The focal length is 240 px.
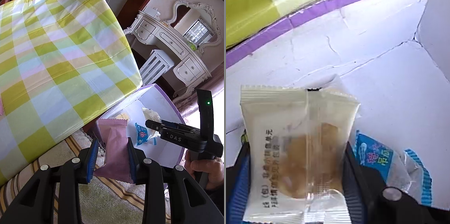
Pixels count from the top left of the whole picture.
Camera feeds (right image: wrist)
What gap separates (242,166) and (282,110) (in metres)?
0.04

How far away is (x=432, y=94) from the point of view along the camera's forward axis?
0.26 meters

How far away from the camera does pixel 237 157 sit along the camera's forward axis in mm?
99

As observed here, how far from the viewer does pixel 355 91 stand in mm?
265

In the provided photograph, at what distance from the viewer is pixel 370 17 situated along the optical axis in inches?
7.93

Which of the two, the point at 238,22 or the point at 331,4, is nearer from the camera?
the point at 238,22

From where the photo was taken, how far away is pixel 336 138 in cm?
11.2

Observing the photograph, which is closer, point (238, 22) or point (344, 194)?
point (344, 194)

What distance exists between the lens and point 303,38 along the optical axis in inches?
7.43

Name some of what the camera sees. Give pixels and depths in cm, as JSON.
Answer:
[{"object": "white packet", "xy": [298, 145], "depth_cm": 10.9}]

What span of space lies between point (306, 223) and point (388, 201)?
52 mm

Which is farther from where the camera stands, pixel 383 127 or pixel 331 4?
pixel 383 127

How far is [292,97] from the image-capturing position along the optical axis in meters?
0.12

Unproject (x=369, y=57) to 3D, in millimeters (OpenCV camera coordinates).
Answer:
(36, -60, 267)

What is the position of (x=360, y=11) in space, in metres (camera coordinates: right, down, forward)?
(0.021, -0.082, 0.189)

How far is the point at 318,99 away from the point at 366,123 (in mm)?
138

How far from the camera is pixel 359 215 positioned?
3.25 inches

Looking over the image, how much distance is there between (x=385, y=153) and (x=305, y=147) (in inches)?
4.88
